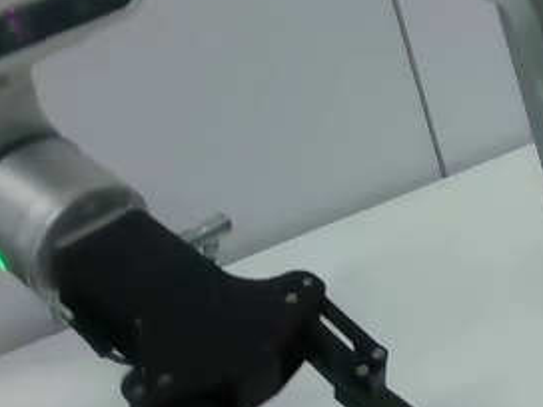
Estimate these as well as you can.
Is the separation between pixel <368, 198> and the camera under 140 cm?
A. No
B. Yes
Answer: B
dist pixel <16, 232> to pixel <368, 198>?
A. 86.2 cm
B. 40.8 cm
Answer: B
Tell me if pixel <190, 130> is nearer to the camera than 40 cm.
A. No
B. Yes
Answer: A
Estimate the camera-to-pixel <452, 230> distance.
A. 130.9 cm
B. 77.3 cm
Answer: B
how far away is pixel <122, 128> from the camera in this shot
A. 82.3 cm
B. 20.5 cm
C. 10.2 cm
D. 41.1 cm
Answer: A
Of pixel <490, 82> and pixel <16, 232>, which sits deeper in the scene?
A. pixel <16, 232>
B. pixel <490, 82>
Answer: B
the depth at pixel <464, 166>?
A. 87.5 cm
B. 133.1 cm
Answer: A
